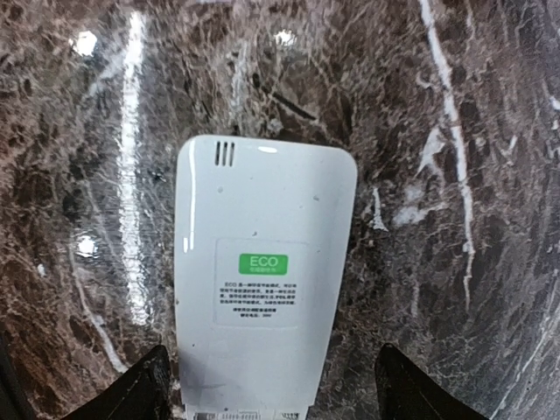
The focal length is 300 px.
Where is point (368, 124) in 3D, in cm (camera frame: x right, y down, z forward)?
(3.6, -3.2, 10.4)

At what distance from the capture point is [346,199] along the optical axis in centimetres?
9.0

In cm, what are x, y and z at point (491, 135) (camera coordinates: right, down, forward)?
(10.2, -3.5, 11.1)

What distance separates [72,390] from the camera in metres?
0.111

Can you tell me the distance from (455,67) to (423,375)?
12.0 centimetres

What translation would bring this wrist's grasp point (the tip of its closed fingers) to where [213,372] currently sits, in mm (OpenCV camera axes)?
(-22, 6, 3)

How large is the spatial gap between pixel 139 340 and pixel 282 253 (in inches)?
2.92

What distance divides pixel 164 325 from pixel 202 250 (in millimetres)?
47

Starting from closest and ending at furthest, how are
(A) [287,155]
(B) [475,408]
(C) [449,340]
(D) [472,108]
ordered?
(A) [287,155] < (D) [472,108] < (C) [449,340] < (B) [475,408]

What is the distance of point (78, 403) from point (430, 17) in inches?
9.90

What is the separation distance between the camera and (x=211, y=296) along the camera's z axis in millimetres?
90

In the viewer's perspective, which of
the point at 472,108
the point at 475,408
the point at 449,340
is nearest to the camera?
the point at 472,108

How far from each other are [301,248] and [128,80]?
83 millimetres

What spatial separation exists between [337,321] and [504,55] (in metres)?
0.153

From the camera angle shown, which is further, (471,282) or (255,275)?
(471,282)

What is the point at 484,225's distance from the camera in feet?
0.391

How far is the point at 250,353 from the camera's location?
96 millimetres

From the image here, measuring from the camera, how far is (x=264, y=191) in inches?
3.38

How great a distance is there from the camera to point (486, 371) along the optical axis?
0.142 m

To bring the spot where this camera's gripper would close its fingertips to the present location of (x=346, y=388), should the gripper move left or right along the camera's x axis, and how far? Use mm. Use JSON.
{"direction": "right", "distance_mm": 36}

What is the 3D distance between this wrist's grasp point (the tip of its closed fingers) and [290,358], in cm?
0.8

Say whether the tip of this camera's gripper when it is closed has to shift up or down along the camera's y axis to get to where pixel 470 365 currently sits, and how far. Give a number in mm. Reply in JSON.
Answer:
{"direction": "down", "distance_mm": 42}

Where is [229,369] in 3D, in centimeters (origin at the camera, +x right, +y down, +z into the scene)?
(-1.5, 5.7, 9.7)

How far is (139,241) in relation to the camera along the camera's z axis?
10.2 cm

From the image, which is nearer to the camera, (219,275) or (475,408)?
(219,275)

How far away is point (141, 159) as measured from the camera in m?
0.097
